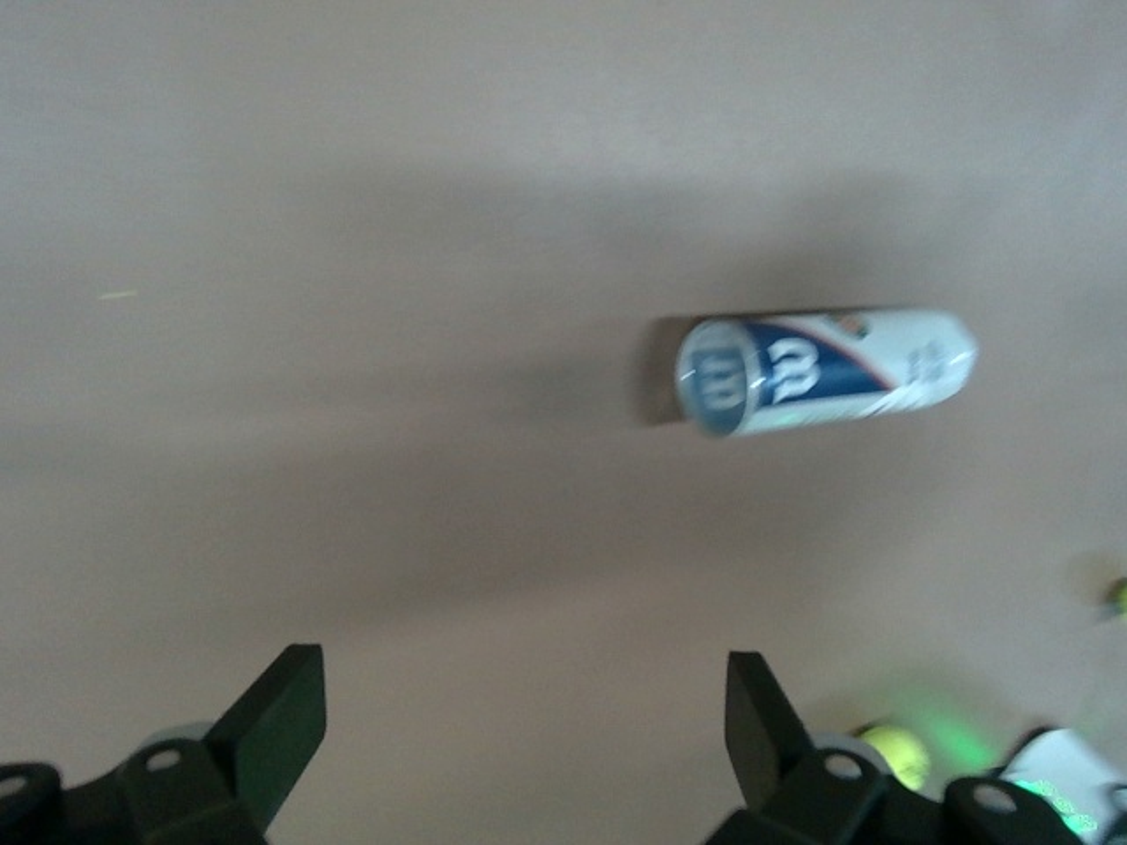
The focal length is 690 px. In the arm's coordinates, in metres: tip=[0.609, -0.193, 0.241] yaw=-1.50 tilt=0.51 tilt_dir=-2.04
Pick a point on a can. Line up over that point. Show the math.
Can: at (772, 370)
Going straight down, the gripper lands at: (354, 411)
Gap right in the image ≈ 0.242 m
Gap up in the image ≈ 0.006 m
Image right, in the arm's axes = (cos(yaw), sin(yaw)) = (cos(-1.50), sin(-1.50)) = (0.071, -0.997)
Image up, in the arm's axes = (-sin(yaw), cos(yaw)) = (0.997, 0.071)
Move = gap right × image right + gap up × image up = 0.242 × (0.071, -0.997) + 0.006 × (0.997, 0.071) = (0.023, -0.241) m
Target = tip + move = (0.609, -0.193) + (0.023, -0.241) = (0.632, -0.434) m
Length of the move = √(0.023² + (-0.241)²) = 0.242 m
Lined up already (within 0.02 m)? 0.242 ≥ 0.02, so no
